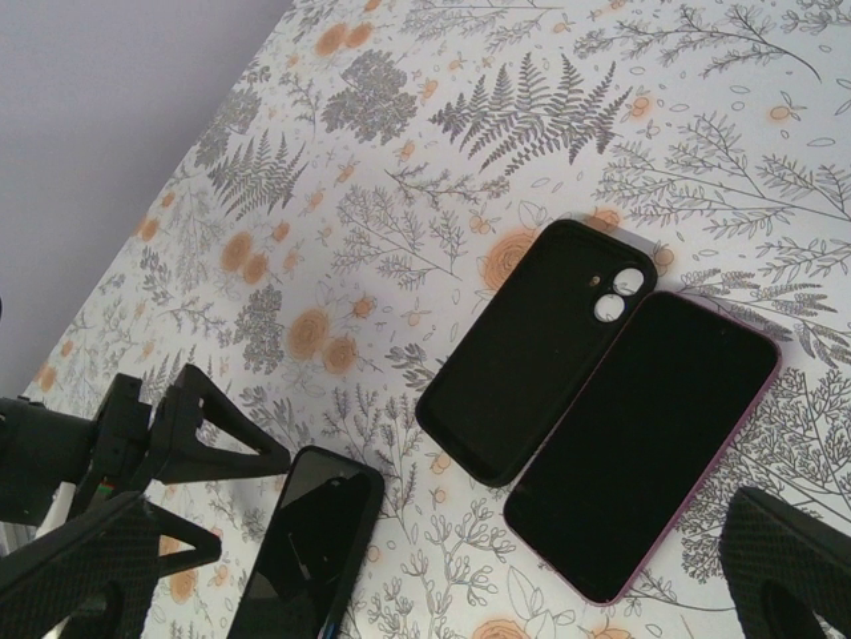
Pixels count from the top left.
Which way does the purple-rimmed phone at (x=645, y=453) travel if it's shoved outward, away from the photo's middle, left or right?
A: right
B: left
A
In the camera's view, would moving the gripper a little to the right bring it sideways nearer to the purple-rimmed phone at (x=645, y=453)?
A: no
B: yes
B
